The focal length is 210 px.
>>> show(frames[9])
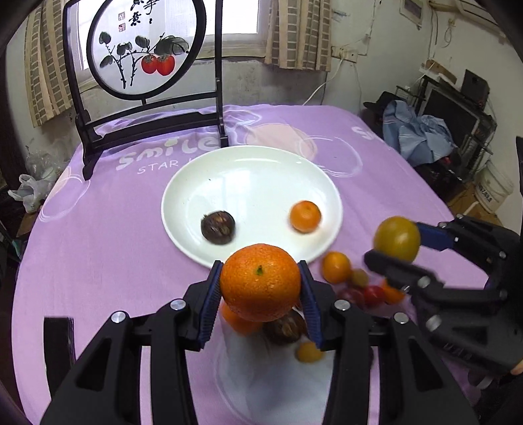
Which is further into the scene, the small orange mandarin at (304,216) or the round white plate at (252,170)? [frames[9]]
round white plate
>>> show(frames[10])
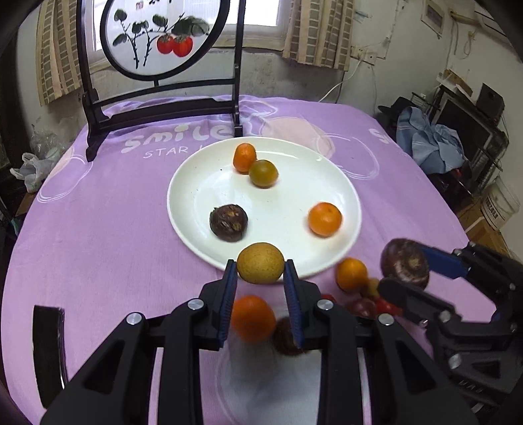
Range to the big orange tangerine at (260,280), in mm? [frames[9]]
93
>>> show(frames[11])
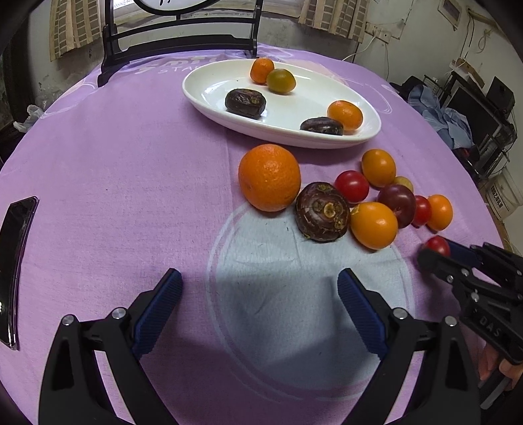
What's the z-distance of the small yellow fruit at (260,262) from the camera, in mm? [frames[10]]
109
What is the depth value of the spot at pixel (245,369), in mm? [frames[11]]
87
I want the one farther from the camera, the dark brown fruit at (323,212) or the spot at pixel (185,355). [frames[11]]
dark brown fruit at (323,212)
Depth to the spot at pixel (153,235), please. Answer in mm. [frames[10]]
230
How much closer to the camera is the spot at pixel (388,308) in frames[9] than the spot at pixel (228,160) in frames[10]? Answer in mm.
119
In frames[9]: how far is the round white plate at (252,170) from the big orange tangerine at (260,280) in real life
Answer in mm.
284
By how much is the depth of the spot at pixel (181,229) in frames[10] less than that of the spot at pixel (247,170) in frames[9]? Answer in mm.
149
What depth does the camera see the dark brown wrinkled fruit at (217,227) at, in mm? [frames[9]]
241
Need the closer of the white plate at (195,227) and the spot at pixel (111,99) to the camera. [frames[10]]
white plate at (195,227)
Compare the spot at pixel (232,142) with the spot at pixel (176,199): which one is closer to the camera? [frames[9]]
spot at pixel (176,199)
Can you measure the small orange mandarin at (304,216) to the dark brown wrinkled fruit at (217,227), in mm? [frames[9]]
108
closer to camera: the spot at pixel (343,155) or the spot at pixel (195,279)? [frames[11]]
spot at pixel (195,279)
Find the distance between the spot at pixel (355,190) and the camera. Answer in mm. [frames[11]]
150
